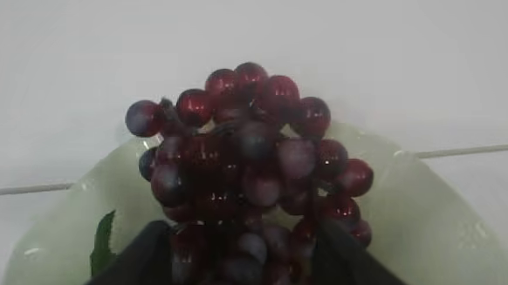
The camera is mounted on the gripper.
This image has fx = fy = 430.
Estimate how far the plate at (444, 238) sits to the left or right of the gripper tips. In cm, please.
right 9.7 centimetres
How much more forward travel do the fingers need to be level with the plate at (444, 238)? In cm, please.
around 7.4 centimetres
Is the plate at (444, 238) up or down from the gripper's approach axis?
down
